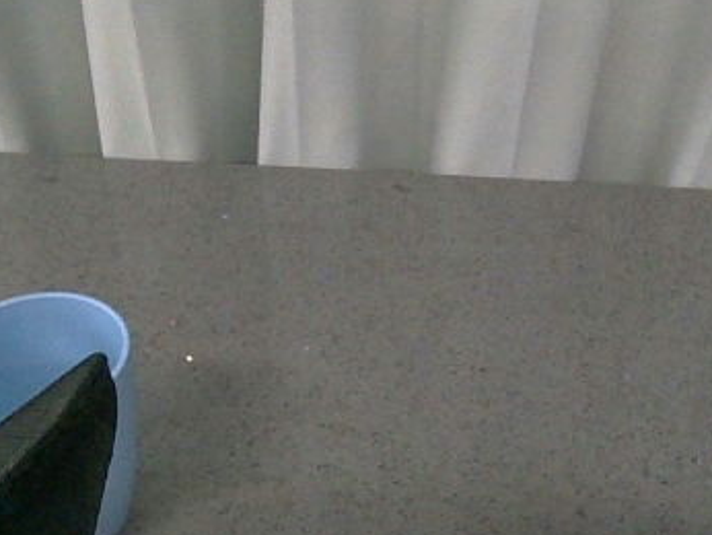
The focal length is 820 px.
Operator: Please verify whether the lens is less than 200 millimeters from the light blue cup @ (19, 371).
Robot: no
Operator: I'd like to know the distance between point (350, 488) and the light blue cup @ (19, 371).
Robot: ~167 millimeters
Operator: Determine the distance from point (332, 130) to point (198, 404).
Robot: About 280 millimeters apart.
